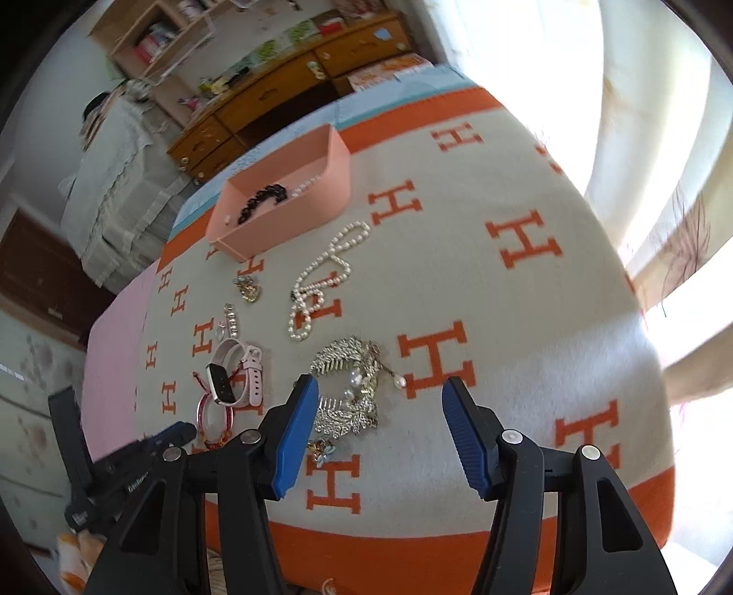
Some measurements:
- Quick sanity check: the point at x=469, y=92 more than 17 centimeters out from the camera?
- yes
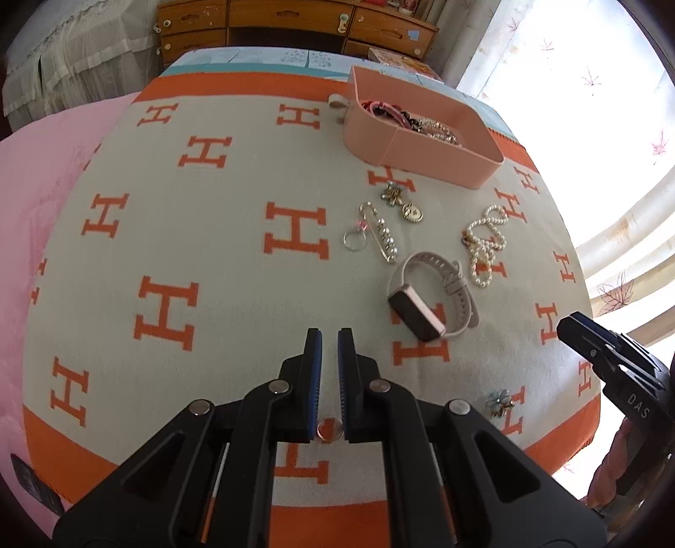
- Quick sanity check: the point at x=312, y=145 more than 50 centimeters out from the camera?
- no
